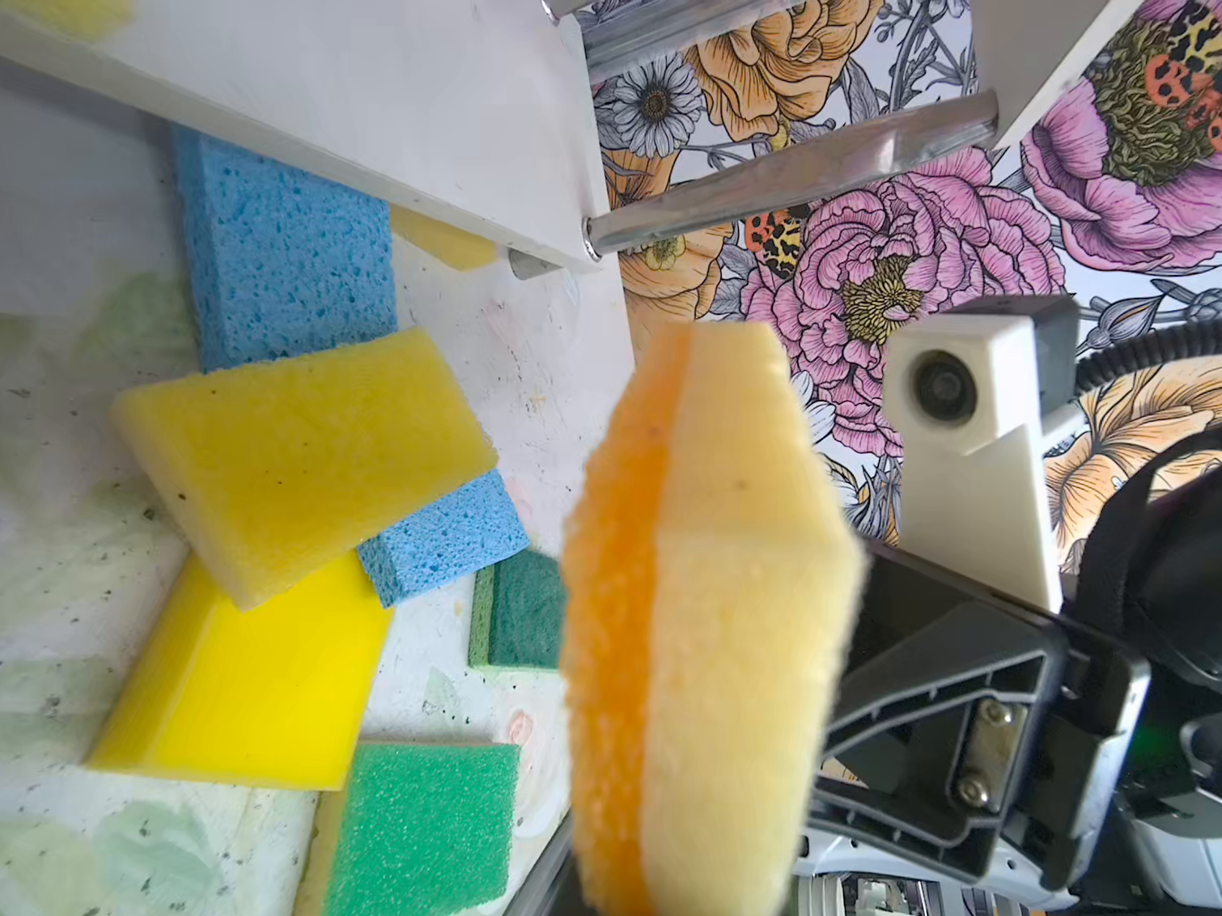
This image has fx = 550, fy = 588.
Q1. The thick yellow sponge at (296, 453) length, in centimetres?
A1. It's 11.4cm long.

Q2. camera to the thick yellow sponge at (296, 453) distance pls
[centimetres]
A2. 19.0cm from the camera.

